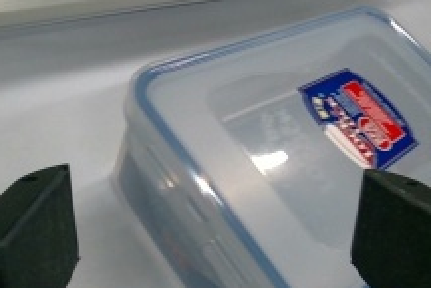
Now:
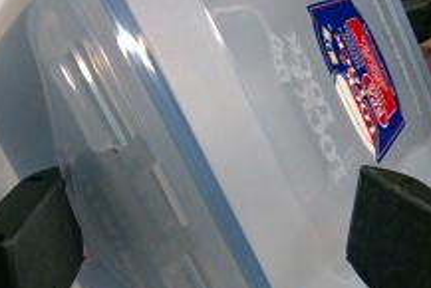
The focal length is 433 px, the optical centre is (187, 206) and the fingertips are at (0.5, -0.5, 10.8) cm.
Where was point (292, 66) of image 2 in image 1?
[282, 128]
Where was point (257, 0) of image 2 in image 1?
[255, 101]
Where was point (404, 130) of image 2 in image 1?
[417, 148]
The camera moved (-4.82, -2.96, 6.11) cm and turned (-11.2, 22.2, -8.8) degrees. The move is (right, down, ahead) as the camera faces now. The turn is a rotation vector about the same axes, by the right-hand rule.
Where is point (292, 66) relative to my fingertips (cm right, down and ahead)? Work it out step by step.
Match in image 1: (282, 128)
Lens distortion: small
Corrected for the turn = (282, 128) rotated by (11.2, -22.2, 8.8) degrees = (131, 41)
Shift in x = 131 - 292 = -161 px
Pixels from centre = 131 - 187 = -56 px
Depth = (focal length * move right - pixels from centre * move ahead) / shift = (433 * (-4.82) - (-56) * 6.11) / (-161) = (-2087.06 - (-342.16)) / (-161) = -1744.9 / (-161) = 10.8 cm
Right of the camera = (x - centre x) * depth / focal length = (292 - 187) * 10.8 / 433 = 2.6 cm
Down from the camera = (y - centre y) * depth / focal length = (66 - 206) * 10.8 / 433 = -3.5 cm
Offset = (right, down, depth) - fingertips = (2.6, -3.5, 10.8) - (0.5, -0.5, 10.8) = (2.1, -3.0, 0.0) cm
Between the fingers? no
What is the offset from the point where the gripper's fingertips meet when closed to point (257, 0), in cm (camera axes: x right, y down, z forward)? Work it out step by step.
Match in image 1: (255, 101)
Lens distortion: small
Corrected for the turn = (255, 101) rotated by (11.2, -22.2, 8.8) degrees = (108, 3)
Shift in x = 108 - 257 = -149 px
Pixels from centre = 108 - 187 = -79 px
Depth = (focal length * move right - pixels from centre * move ahead) / shift = (433 * (-4.82) - (-79) * 6.11) / (-149) = (-2087.06 - (-482.69)) / (-149) = -1604.37 / (-149) = 10.8 cm
Right of the camera = (x - centre x) * depth / focal length = (257 - 187) * 10.8 / 433 = 1.7 cm
Down from the camera = (y - centre y) * depth / focal length = (0 - 206) * 10.8 / 433 = -5.1 cm
Offset = (right, down, depth) - fingertips = (1.7, -5.1, 10.8) - (0.5, -0.5, 10.8) = (1.2, -4.6, 0.0) cm
Between the fingers? no
